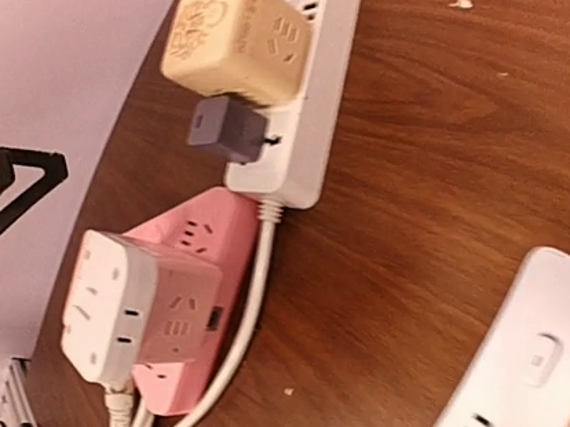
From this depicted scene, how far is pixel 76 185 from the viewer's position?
514 millimetres

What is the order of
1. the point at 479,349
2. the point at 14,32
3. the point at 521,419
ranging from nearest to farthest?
the point at 521,419 → the point at 479,349 → the point at 14,32

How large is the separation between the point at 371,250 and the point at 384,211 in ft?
0.069

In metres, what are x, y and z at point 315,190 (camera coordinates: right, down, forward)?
(0.017, -0.013, 0.263)

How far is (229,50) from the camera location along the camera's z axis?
215mm

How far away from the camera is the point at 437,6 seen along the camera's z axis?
24.4 centimetres

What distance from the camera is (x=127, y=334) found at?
0.189 m

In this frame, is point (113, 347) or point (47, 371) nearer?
point (113, 347)

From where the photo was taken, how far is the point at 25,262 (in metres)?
0.510

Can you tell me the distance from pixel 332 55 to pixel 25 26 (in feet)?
1.207

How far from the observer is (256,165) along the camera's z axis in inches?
10.21

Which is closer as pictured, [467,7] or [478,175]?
[478,175]

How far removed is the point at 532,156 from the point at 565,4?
0.085m

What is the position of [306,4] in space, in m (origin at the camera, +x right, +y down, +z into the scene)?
(0.014, -0.125, 0.262)

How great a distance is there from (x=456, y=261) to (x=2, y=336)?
58.1 cm

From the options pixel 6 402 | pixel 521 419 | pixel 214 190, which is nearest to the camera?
pixel 521 419

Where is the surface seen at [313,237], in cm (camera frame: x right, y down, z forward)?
(1.6, 1.4, 26.3)

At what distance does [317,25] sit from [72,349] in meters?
0.217

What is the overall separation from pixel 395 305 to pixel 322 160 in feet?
0.303

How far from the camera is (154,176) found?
1.317 ft

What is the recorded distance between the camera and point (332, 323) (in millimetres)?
239

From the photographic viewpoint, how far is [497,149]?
0.201m

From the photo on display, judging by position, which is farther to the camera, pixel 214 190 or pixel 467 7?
pixel 214 190
